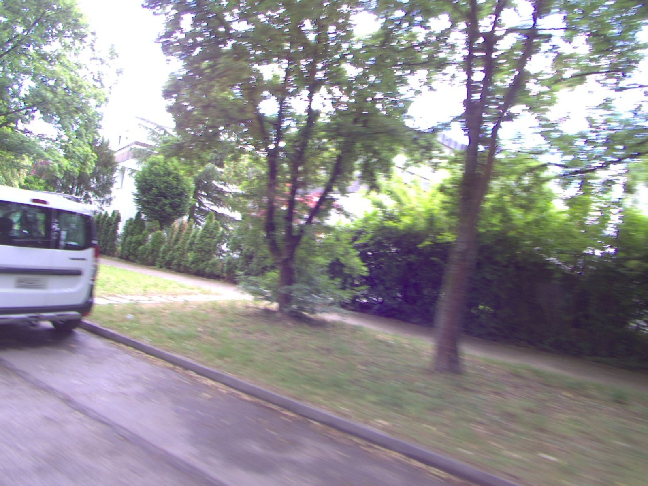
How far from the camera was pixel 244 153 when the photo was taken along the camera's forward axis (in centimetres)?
927

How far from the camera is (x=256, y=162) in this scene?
1054cm

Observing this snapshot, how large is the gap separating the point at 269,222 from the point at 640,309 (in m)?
7.72

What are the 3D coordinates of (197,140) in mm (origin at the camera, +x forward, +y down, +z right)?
(8287, -2029, -2598)

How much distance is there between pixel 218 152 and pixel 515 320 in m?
8.00

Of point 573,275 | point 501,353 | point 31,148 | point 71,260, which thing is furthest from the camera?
point 31,148

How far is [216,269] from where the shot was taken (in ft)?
46.5

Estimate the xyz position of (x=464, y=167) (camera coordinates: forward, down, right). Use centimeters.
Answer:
(539, -97, 188)

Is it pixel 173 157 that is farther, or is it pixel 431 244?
pixel 431 244

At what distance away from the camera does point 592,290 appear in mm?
8493

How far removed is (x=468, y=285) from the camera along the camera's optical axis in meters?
5.07

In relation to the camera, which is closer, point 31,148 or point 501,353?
point 501,353

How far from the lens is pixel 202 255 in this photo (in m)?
14.5

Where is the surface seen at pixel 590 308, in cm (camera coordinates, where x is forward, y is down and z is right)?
(909, 144, 609)

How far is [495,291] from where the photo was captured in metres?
9.56

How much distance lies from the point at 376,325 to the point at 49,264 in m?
6.62

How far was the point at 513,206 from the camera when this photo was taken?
26.1 ft

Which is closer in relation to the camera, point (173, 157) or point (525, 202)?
point (525, 202)

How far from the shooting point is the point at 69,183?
63.8 ft

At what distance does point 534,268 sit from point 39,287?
9.72 m

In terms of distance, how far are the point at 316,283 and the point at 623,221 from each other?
6.97 metres

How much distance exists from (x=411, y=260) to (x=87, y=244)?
815cm

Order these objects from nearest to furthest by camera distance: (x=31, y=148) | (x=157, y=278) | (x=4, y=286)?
(x=4, y=286), (x=157, y=278), (x=31, y=148)
